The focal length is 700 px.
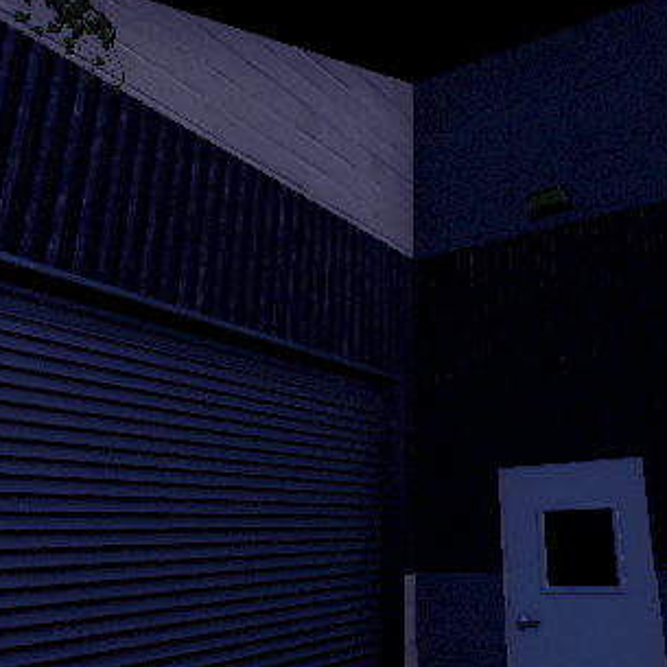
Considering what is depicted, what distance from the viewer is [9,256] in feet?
14.9

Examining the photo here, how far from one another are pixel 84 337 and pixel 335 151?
344 cm

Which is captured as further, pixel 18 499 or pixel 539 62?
pixel 539 62

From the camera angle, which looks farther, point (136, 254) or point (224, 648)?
point (224, 648)

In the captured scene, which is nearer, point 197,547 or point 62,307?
point 62,307

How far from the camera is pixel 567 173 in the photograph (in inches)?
287

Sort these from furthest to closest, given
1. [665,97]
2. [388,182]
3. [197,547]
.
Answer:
[388,182] → [665,97] → [197,547]

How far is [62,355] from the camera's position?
500 cm

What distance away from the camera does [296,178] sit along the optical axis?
6843mm

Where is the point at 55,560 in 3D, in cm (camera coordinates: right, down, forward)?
(-162, 135, 479)

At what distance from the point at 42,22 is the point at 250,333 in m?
2.60

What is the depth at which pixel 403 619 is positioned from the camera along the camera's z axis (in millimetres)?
7011

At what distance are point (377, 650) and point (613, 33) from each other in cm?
701

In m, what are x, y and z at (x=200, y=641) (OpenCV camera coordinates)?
(-0.89, 2.20, 5.51)

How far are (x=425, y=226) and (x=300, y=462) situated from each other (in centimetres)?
333

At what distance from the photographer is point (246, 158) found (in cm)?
634

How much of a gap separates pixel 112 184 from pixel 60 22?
3.63 ft

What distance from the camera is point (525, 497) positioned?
691 cm

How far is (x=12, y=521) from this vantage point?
462cm

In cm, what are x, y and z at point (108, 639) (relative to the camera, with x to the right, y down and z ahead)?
(-136, 192, 498)

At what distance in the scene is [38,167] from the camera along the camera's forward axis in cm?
483

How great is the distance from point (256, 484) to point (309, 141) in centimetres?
334

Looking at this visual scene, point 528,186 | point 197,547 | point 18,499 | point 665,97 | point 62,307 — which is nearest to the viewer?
point 18,499
